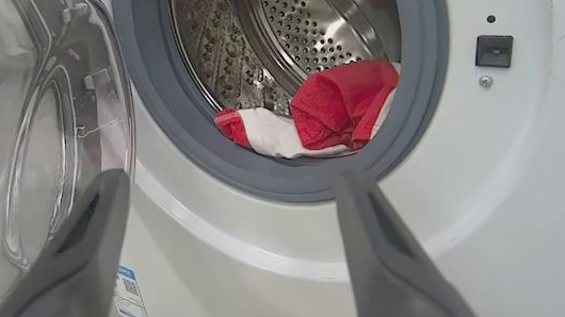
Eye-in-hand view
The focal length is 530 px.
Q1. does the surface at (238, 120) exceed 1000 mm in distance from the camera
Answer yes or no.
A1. no

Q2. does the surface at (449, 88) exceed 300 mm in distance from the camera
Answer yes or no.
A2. yes

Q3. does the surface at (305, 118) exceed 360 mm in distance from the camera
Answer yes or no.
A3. yes

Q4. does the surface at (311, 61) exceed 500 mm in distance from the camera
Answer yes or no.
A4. yes

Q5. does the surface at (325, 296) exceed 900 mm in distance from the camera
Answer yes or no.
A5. no

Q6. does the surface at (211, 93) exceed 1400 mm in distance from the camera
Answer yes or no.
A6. no

